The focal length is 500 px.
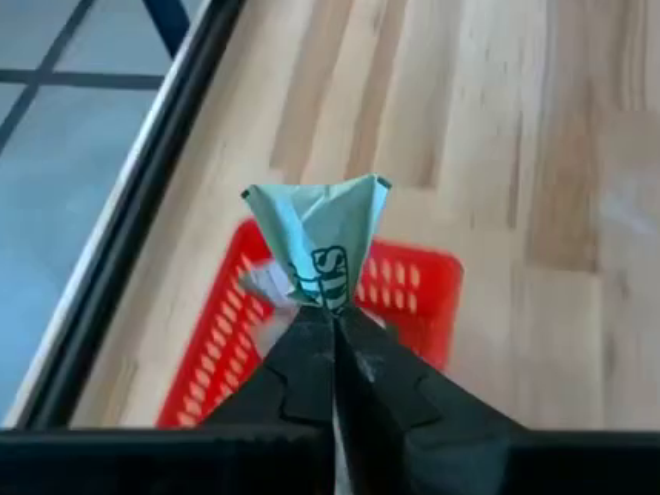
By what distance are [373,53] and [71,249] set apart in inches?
49.00

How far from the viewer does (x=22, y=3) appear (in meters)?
2.014

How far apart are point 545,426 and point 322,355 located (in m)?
0.205

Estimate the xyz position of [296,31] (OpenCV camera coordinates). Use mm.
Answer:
(-28, -178, 406)

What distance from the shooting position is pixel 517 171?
313mm

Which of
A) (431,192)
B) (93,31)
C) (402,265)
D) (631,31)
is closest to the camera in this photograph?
(402,265)

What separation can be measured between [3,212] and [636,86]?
5.433 ft

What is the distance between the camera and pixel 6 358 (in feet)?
4.002

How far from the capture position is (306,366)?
7.6 centimetres

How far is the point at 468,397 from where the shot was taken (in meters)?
0.069

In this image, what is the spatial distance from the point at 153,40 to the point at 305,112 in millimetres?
1647

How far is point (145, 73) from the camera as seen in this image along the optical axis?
1667 mm

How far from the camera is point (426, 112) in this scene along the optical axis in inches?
13.60

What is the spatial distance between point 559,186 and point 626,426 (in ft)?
0.443

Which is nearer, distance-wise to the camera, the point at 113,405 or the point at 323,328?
the point at 323,328

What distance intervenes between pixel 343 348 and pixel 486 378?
193mm

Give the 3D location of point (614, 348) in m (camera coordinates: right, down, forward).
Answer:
(0.140, 0.050, 0.257)

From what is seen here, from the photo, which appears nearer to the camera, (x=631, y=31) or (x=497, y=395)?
(x=497, y=395)

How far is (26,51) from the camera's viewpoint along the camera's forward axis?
184.7 centimetres

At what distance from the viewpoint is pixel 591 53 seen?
349 millimetres

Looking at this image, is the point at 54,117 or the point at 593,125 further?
the point at 54,117

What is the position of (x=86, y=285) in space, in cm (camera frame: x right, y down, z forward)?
(-15.4, 2.4, 30.5)

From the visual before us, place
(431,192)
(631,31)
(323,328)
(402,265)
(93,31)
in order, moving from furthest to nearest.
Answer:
(93,31), (631,31), (431,192), (402,265), (323,328)
